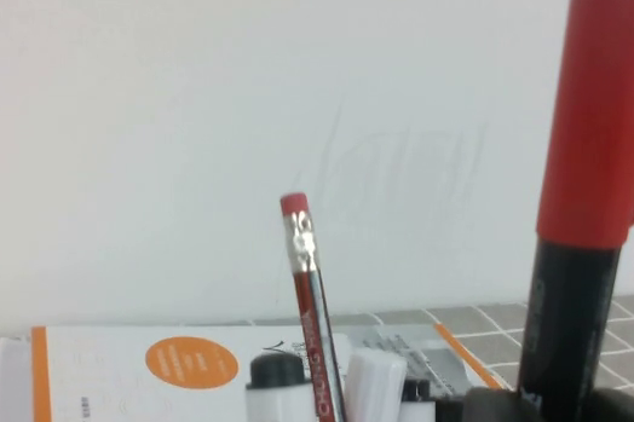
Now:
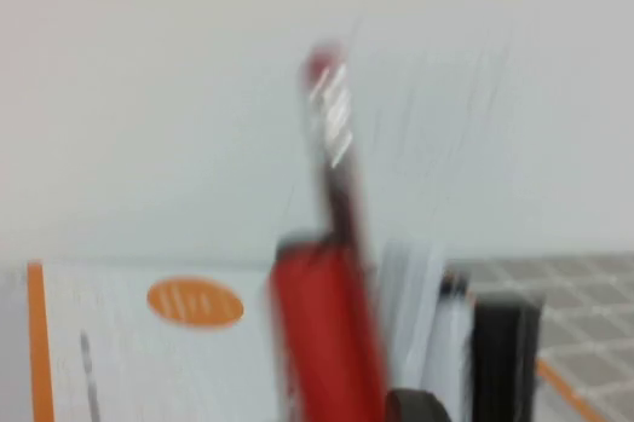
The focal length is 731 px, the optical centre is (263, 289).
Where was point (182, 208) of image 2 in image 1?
[179, 271]
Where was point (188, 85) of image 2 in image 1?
[184, 159]
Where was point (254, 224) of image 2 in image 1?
[248, 284]
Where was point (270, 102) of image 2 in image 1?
[262, 173]
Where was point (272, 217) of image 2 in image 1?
[266, 277]
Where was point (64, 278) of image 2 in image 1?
[67, 340]
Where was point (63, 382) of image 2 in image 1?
out of view
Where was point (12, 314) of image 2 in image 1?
[17, 377]
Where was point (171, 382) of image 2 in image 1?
out of view
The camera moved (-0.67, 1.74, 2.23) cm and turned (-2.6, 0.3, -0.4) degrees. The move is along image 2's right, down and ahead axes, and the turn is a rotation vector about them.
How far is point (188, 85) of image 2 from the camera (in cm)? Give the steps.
Same point in image 1: (184, 159)
Lens distortion: small
Without the rotation = (184, 159) rotated by (2.6, -0.3, 0.4) degrees = (180, 124)
Shift in y = 124 - 85 = 39 px
Pixels from centre = 124 - 289 = -165 px
Depth = (focal length · move down - pixels from centre · move ahead) / shift = (731 · 1.74 - (-165) · 2.23) / 39 = (1271.94 - (-367.95)) / 39 = 1639.89 / 39 = 42.0 cm
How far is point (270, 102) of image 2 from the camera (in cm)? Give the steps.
Same point in image 1: (262, 173)
Lens distortion: small
Without the rotation = (262, 173) rotated by (2.6, -0.3, 0.4) degrees = (259, 139)
Shift in y = 139 - 102 = 37 px
Pixels from centre = 139 - 289 = -150 px
Depth = (focal length · move down - pixels from centre · move ahead) / shift = (731 · 1.74 - (-150) · 2.23) / 37 = (1271.94 - (-334.5)) / 37 = 1606.44 / 37 = 43.4 cm
